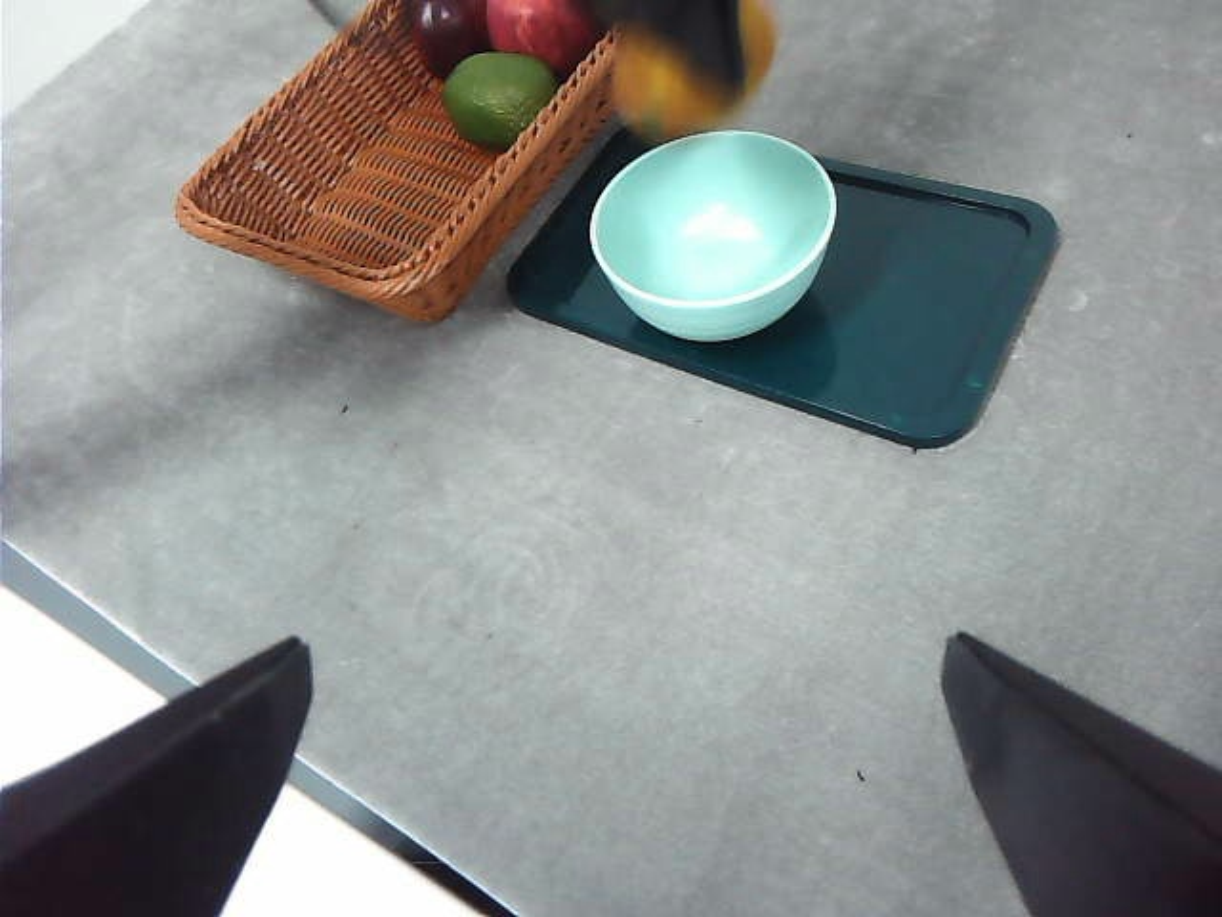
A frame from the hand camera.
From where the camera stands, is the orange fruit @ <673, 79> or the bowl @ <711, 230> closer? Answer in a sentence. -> Of the orange fruit @ <673, 79> and the bowl @ <711, 230>, the shallower in depth is the orange fruit.
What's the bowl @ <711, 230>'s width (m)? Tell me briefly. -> The breadth of the bowl @ <711, 230> is about 0.119 m.
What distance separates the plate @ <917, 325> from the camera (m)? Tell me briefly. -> The depth of the plate @ <917, 325> is 0.431 m.
